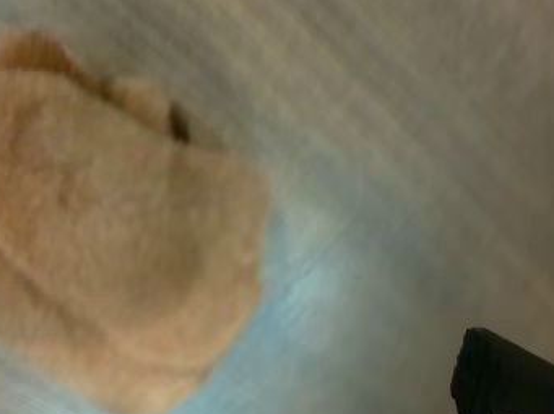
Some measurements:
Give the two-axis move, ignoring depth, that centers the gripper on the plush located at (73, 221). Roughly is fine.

Move 3 cm left and 1 cm up.

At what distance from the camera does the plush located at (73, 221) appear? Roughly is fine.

11 cm.

